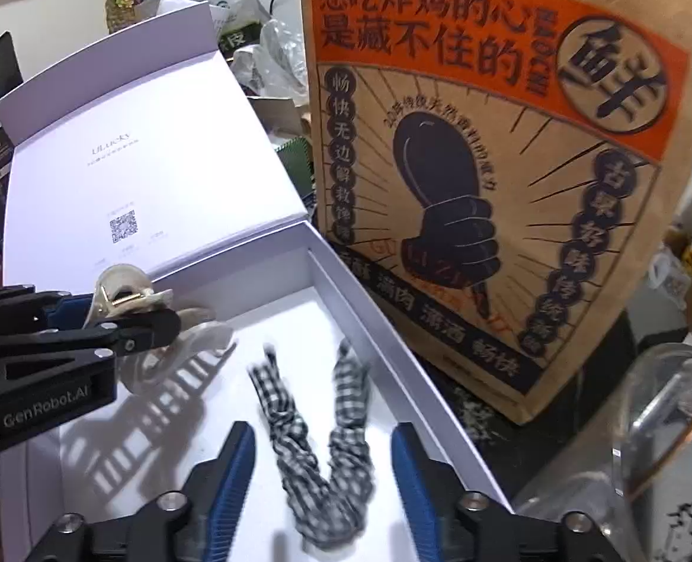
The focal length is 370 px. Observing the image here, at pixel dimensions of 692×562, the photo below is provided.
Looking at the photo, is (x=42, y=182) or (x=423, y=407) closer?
(x=423, y=407)

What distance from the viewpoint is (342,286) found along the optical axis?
197mm

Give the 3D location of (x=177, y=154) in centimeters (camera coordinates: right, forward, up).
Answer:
(-11.6, 22.7, 9.3)

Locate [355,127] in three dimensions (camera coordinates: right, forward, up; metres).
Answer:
(0.005, 0.154, 0.069)

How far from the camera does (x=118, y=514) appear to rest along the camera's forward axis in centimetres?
14.3

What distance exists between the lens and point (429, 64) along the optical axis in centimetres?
11.2

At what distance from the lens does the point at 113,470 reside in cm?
16.2

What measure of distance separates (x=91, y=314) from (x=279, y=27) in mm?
331

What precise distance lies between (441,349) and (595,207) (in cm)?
11.6

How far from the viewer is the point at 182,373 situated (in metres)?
0.209

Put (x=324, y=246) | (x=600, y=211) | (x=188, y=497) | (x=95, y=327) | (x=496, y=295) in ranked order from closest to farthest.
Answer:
(x=188, y=497) < (x=600, y=211) < (x=95, y=327) < (x=496, y=295) < (x=324, y=246)

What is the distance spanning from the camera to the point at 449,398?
0.635 feet

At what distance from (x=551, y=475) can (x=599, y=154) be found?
15.0 centimetres

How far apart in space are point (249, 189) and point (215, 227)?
3.3cm

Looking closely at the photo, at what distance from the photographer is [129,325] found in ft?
0.463

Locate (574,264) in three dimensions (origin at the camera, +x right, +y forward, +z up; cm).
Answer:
(8.1, 11.2, 0.9)

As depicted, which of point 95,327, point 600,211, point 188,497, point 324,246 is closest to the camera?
point 188,497

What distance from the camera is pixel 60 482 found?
0.495 ft

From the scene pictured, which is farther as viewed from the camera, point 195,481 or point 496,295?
point 496,295

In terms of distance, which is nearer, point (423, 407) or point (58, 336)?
point (58, 336)

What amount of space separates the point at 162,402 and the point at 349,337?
123 millimetres

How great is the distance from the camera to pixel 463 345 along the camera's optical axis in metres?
0.176

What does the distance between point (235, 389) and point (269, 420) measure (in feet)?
0.110
